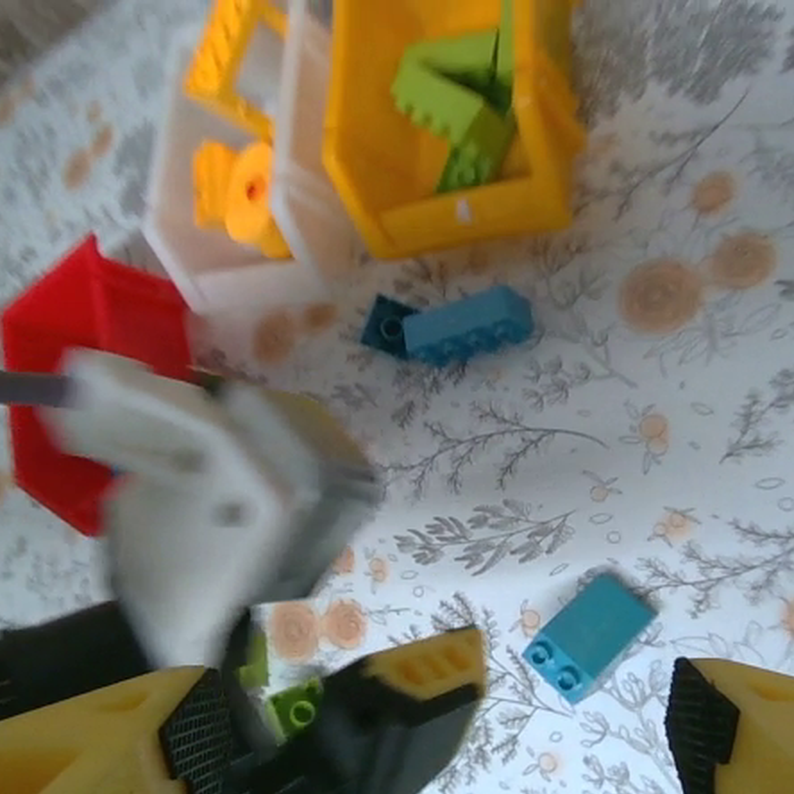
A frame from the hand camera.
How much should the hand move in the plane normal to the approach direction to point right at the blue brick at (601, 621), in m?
0.075 right, then 0.143 down
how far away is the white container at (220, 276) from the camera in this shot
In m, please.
0.449
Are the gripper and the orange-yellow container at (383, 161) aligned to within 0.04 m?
no
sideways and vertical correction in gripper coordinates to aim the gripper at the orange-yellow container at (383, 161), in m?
0.030 left, then 0.041 up
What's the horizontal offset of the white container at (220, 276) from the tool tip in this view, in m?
0.138 left
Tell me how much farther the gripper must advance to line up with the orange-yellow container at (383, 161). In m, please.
0.363
